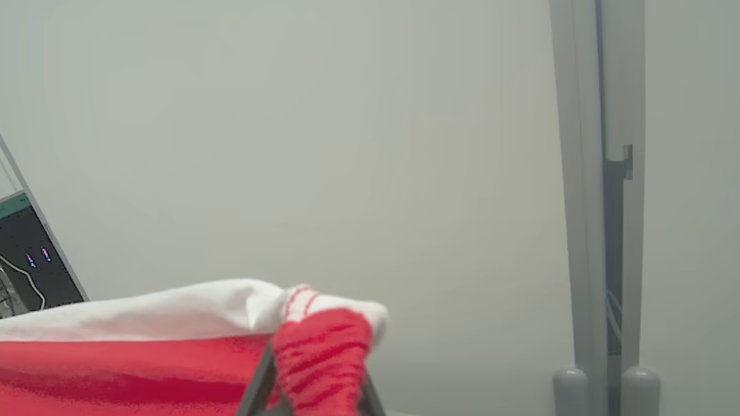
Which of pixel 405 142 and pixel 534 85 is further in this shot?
pixel 405 142

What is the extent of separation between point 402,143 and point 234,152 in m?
0.24

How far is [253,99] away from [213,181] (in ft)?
0.49

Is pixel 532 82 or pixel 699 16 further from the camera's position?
pixel 532 82

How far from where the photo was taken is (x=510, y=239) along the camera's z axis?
1.945 feet

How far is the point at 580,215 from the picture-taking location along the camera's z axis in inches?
21.91

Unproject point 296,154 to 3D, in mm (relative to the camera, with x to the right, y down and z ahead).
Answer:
(-96, -69, 657)

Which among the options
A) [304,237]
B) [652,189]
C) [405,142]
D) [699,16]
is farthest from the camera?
[304,237]

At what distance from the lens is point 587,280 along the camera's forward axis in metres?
0.58

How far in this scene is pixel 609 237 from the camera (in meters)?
0.56

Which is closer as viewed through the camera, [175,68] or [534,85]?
[534,85]

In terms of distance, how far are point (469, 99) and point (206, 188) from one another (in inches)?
15.77

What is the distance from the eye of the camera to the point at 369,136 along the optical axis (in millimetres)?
610

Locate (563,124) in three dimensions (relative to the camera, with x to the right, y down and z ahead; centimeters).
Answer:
(18.8, -8.1, 53.1)

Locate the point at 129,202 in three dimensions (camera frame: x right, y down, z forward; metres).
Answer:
(-0.410, -0.011, 0.818)

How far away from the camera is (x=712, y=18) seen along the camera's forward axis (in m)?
0.46

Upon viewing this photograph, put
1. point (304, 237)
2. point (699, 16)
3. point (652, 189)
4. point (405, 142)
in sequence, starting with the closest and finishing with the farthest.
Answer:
point (699, 16) → point (652, 189) → point (405, 142) → point (304, 237)

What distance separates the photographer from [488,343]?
2.146 feet

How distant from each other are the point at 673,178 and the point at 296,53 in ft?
1.35

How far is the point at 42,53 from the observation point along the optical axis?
0.74m

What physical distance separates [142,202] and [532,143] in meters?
0.60

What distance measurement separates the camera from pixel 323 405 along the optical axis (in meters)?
0.07

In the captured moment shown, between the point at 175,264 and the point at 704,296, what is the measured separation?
73.6cm
